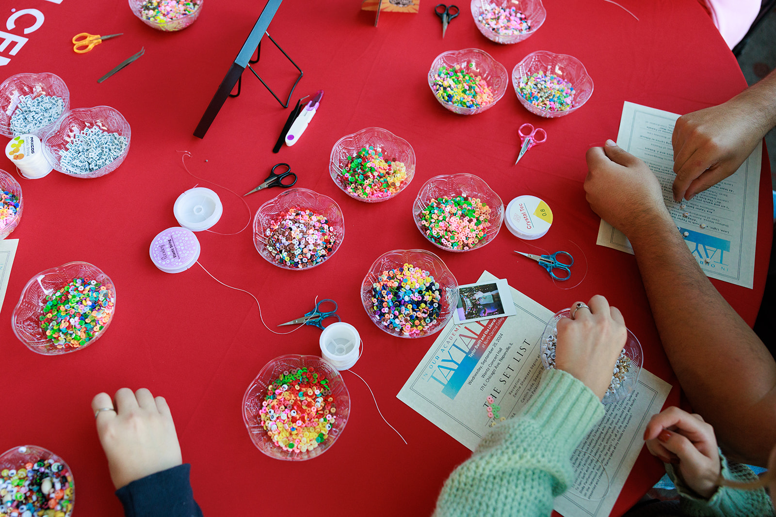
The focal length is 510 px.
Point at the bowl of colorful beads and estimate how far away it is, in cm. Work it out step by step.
Pixel: (296, 408)
Opposite edges: (258, 448), (333, 367)
Size in pixels = sqrt((333 - 258)**2 + (448 - 367)**2) = 110 px
True size ~ 13.7 cm
Distance = focal length * true size / size in pixels = 510 * 13.7 / 110 = 63.5 cm
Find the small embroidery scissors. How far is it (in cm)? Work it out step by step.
Pixel: (316, 315)
Opposite edges: (278, 325), (336, 309)
Size in pixels = sqrt((336 - 278)**2 + (325 - 309)**2) = 60 px
True size ~ 7.9 cm
Distance = focal length * true size / size in pixels = 510 * 7.9 / 60 = 67.2 cm
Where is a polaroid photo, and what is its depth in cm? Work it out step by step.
Pixel: (483, 302)
Opposite edges: (452, 313), (511, 296)
Size in pixels = sqrt((511 - 452)**2 + (313 - 296)**2) = 61 px
True size ~ 8.3 cm
Distance = focal length * true size / size in pixels = 510 * 8.3 / 61 = 69.4 cm
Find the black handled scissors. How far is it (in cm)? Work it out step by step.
Pixel: (276, 179)
Opposite edges: (243, 195), (292, 172)
Size in pixels = sqrt((292 - 243)**2 + (195 - 172)**2) = 54 px
True size ~ 7.9 cm
Distance = focal length * true size / size in pixels = 510 * 7.9 / 54 = 74.6 cm
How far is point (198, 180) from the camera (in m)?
0.75
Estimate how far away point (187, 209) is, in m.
0.73
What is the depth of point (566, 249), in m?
0.72
